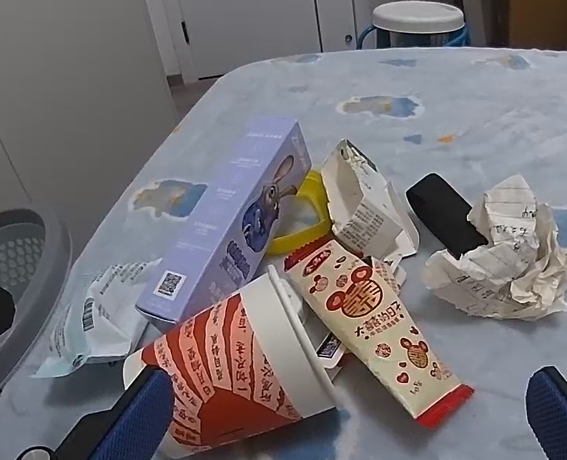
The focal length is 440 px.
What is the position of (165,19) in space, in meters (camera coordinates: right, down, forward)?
(-0.589, -0.991, 1.872)

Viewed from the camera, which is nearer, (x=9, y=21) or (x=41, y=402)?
(x=41, y=402)

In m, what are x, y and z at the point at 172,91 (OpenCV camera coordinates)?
(-0.559, -0.678, 2.045)

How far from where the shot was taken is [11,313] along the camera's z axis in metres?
0.162

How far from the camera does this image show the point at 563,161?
314 millimetres

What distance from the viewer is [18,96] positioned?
1.978ft

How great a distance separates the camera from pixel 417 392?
170 millimetres

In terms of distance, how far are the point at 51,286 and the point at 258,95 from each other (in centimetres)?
33.9

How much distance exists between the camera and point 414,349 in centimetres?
18.6

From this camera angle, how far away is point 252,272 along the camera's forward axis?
0.860 feet

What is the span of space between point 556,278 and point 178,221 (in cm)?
27.5

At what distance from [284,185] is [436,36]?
1.004 meters

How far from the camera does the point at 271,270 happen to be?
184mm

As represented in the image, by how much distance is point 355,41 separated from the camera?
1766mm

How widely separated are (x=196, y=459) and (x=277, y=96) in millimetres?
423

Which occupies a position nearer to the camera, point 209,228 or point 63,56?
point 209,228

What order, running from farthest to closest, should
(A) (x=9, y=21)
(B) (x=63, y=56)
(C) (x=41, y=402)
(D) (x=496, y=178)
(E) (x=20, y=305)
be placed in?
(B) (x=63, y=56) → (A) (x=9, y=21) → (D) (x=496, y=178) → (E) (x=20, y=305) → (C) (x=41, y=402)

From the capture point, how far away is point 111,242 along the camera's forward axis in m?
0.345

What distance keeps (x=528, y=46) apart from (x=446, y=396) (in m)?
1.525

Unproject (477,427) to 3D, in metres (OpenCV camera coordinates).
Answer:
(0.087, 0.091, 0.173)

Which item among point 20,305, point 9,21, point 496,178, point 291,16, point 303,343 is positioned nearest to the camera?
point 303,343

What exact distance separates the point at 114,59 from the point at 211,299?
2.615 feet
